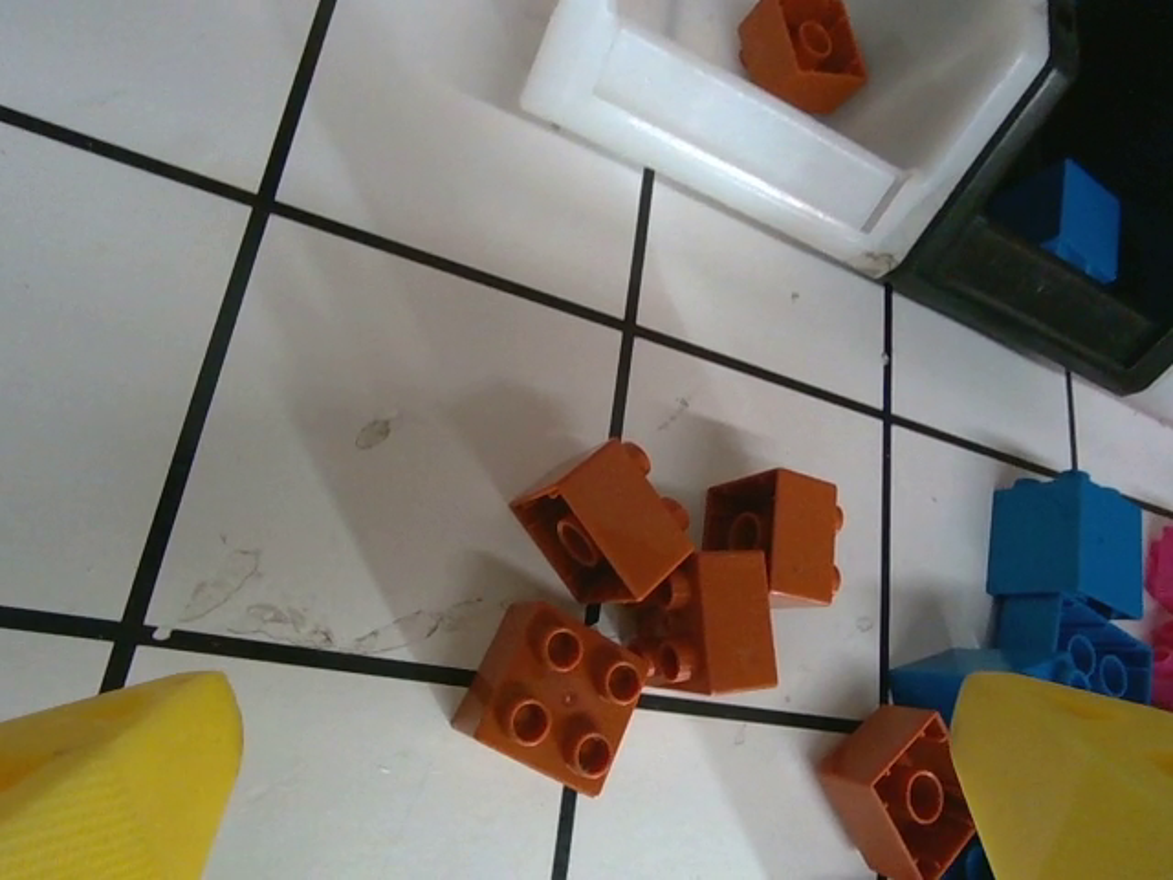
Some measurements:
How wide is the orange-brown lego at (556, 688) from the gripper's point of view?
Roughly 3.5 centimeters.
Give the depth of the blue lego at (1065, 536) relative to the camera.
The depth is 22.9 centimeters.
